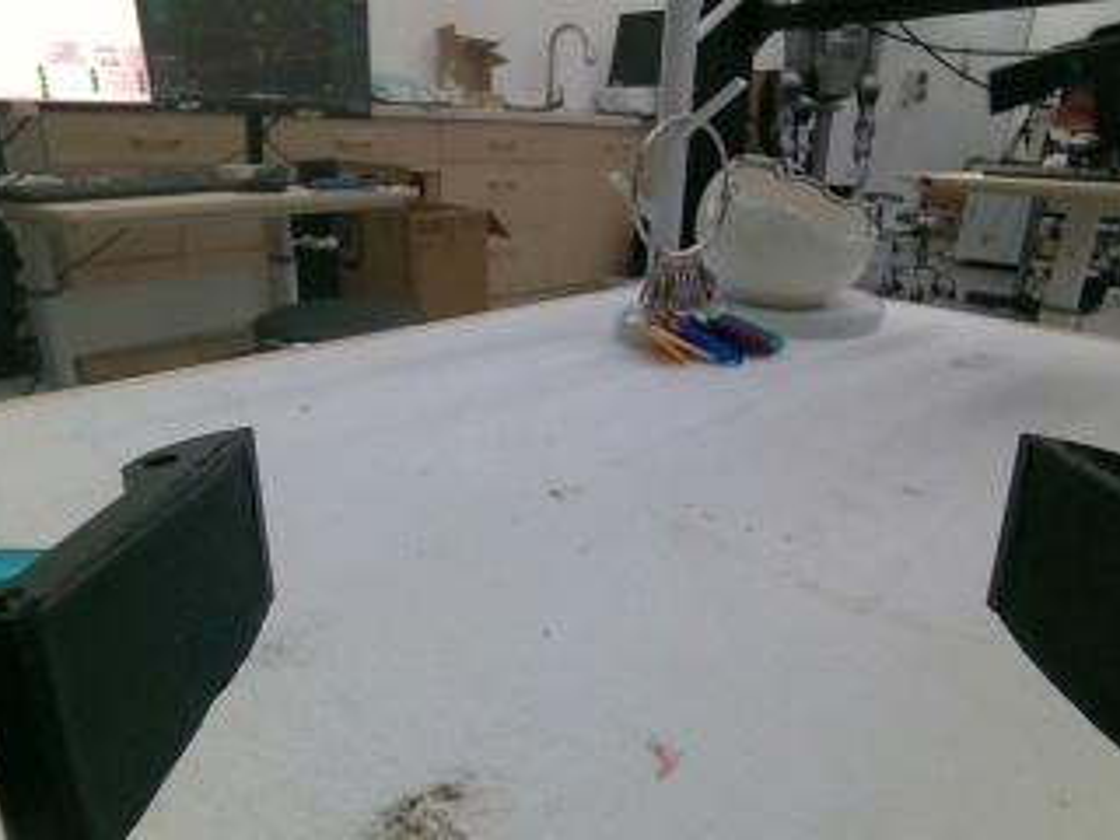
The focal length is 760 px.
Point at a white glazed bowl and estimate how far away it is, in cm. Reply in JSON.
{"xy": [785, 253], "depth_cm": 54.2}
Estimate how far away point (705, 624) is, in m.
0.226
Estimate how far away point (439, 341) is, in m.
0.512
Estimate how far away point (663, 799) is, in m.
0.165
